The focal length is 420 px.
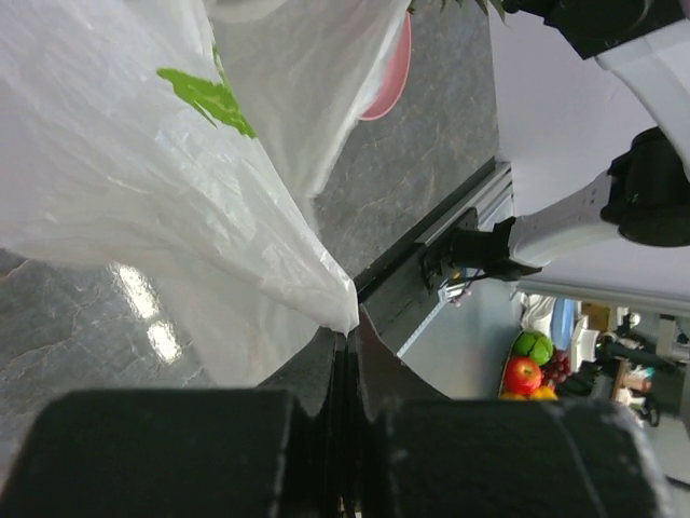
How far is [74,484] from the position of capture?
0.097 feet

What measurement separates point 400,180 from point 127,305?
38.1 cm

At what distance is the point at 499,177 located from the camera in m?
0.859

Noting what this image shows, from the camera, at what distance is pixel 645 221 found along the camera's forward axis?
36.7 cm

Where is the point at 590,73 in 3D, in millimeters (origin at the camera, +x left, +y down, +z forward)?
(-414, -323, 725)

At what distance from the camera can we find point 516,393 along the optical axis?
0.912 metres

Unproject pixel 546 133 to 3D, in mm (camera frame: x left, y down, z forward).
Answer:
(-380, -248, 819)

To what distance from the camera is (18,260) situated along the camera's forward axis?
256 mm

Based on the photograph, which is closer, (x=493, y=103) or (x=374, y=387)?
(x=374, y=387)

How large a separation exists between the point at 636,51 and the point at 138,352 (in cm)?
37.4

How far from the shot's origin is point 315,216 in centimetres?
45.4

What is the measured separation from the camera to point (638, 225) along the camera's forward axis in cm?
37.3

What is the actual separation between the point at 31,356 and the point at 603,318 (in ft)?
5.617

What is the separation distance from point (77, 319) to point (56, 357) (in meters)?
0.027

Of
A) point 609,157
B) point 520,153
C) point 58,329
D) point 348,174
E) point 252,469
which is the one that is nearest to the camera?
point 252,469

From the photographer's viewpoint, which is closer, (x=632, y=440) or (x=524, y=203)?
(x=632, y=440)

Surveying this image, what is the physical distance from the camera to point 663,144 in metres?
0.362
